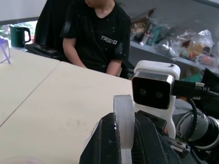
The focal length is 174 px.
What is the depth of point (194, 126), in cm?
26.2
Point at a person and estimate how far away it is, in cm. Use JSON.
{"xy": [96, 35], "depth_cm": 101.8}
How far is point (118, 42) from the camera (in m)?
1.042
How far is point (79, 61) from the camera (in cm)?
104.4
